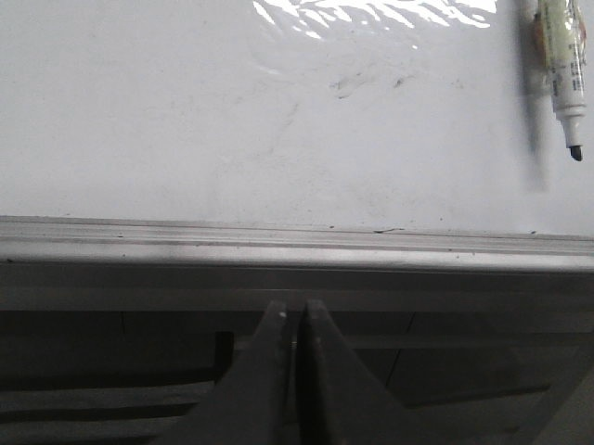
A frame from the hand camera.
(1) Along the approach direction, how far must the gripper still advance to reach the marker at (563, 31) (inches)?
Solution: approximately 6 inches
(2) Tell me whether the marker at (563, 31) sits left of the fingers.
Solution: no
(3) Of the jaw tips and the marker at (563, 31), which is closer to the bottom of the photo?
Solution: the jaw tips
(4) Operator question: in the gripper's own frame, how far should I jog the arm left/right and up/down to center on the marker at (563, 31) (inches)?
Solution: right: 6 inches; up: 3 inches
